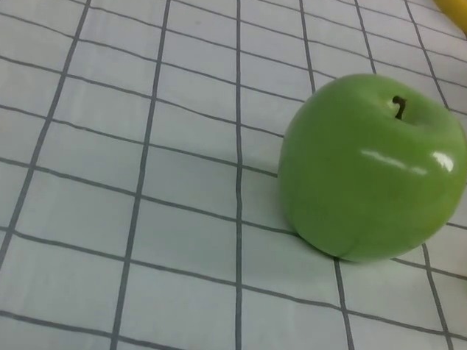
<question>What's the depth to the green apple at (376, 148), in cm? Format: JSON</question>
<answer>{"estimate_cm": 26.3}</answer>
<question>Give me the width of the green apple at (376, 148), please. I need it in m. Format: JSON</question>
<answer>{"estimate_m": 0.077}</answer>
